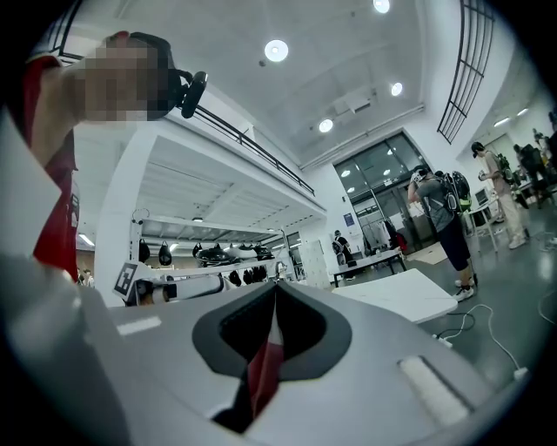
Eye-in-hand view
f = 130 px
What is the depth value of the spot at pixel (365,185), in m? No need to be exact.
Looking through the camera, the spot at pixel (365,185) is about 4.5 m away.
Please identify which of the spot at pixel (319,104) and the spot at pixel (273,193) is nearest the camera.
Between the spot at pixel (319,104) and the spot at pixel (273,193), the one more in the foreground is the spot at pixel (273,193).
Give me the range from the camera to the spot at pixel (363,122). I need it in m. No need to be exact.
The spot at pixel (363,122) has a depth from the camera of 4.0 m.
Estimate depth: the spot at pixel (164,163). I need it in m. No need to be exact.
In camera coordinates, the spot at pixel (164,163) has a depth of 1.5 m.
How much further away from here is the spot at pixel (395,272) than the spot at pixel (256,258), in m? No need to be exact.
In this image, the spot at pixel (395,272) is behind the spot at pixel (256,258) by roughly 0.9 m.
